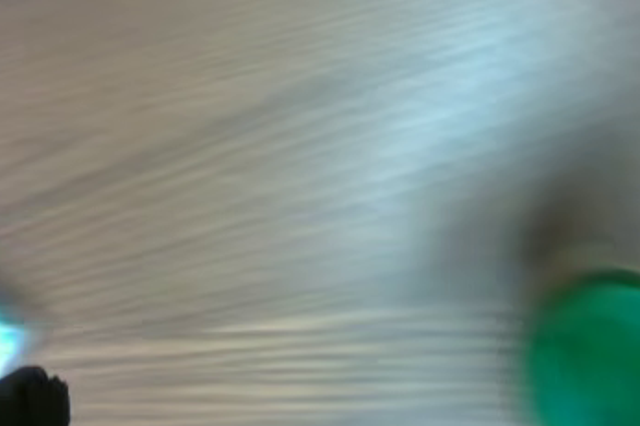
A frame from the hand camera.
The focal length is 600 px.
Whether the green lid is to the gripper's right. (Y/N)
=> Y
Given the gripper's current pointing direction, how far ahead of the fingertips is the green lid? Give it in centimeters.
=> 8.7 centimetres
